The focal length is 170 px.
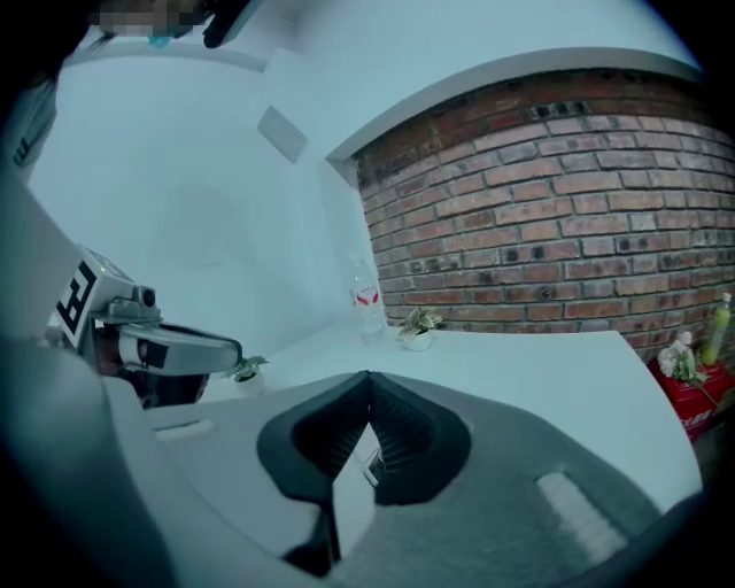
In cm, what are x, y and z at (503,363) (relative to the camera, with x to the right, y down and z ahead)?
(22.6, 12.0, 23.2)

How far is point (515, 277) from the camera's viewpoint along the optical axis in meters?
0.42

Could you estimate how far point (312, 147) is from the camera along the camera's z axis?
54.7 centimetres

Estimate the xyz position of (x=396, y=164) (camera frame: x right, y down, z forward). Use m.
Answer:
(0.111, -0.468, 0.559)

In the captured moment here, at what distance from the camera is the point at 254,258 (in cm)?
51.9

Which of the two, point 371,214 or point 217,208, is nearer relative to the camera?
point 217,208

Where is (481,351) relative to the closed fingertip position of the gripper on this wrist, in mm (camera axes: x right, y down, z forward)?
(221, 61, 174)

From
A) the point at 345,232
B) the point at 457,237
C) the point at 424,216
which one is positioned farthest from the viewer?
the point at 345,232

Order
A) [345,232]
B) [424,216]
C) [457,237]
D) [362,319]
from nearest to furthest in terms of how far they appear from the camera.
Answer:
[362,319]
[457,237]
[424,216]
[345,232]

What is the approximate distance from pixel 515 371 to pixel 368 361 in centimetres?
26.9

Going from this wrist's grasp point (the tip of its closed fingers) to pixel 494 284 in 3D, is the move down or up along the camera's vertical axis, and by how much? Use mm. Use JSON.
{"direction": "up", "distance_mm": 73}

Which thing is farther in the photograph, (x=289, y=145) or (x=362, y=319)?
(x=289, y=145)

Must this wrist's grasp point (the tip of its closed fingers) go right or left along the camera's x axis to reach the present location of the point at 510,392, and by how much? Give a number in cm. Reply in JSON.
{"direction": "right", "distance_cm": 20.1}

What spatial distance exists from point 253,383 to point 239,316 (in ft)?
0.95

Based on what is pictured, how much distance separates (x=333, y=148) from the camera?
53.7cm

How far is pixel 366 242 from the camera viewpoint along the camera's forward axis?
0.72m

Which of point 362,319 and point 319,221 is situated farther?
point 319,221

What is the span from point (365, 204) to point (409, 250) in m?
0.28

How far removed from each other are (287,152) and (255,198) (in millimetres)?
267

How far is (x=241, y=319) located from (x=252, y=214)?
0.36 m

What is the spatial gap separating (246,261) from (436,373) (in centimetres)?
61.0

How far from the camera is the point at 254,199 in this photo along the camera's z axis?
0.52 metres

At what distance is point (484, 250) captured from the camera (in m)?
0.46

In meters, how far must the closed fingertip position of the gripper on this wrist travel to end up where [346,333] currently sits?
0.43

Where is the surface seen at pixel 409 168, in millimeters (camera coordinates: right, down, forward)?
(151, -435, 534)

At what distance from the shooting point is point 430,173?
49.8 centimetres

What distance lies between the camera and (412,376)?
0.899 feet
